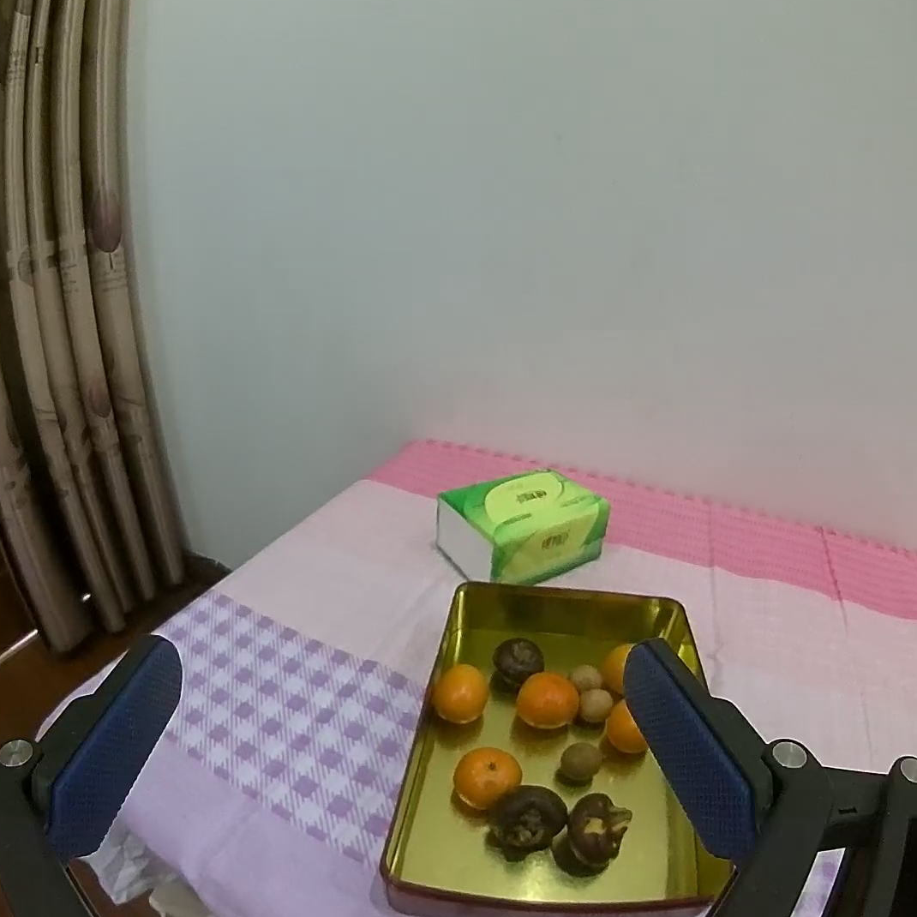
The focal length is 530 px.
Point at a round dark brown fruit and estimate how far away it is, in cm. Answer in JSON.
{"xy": [529, 816], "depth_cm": 22.8}
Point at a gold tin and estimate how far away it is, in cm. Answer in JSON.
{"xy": [439, 866], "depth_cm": 23.4}
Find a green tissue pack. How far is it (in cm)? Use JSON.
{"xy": [519, 529], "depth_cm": 42.8}
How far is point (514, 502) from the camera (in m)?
0.461
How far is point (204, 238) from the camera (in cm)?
81.7
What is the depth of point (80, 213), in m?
0.809
